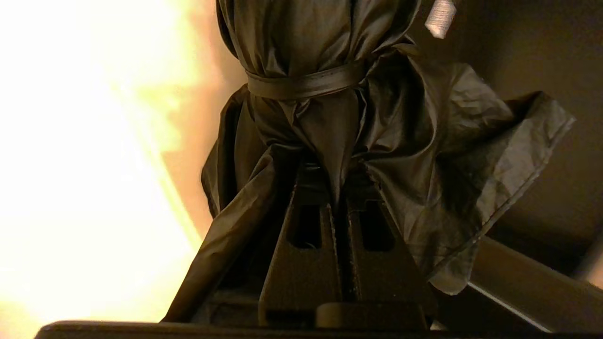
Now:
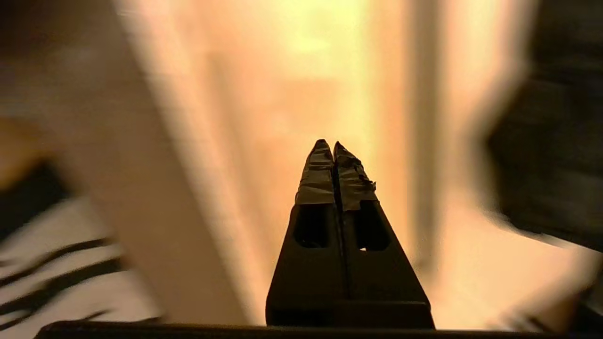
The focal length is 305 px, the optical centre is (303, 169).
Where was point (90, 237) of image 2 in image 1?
out of view
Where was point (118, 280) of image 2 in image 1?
out of view
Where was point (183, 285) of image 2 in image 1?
out of view
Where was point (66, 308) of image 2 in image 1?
out of view
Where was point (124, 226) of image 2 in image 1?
out of view
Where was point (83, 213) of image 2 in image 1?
out of view
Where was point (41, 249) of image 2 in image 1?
out of view
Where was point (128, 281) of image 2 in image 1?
out of view
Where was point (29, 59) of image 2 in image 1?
out of view
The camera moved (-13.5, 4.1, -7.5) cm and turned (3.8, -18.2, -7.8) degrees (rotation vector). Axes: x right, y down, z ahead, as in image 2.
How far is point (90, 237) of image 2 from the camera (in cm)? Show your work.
In image 1: out of view, so can't triangulate
Depth by eye: about 59.5 cm
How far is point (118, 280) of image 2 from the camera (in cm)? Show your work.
In image 1: out of view, so can't triangulate
Depth by eye: about 64.8 cm
